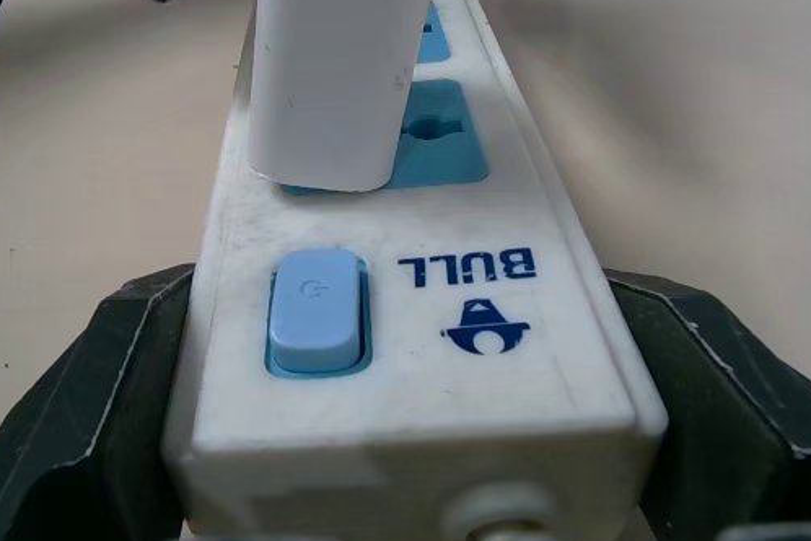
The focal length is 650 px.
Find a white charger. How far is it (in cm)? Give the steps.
Location: (341, 15)
Edge pixels: (258, 3), (426, 14)
Apparent size = √((426 − 258)² + (14 − 3)²) = 168 px
Physical size ≈ 2.2 cm
Distance from the camera = focal length × physical size / apparent size = 650 × 2.2 / 168 = 8.5 cm
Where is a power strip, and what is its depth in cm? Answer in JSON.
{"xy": [414, 373], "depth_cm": 7.1}
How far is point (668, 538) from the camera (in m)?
0.07
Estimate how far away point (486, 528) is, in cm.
7.2
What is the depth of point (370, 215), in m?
0.09
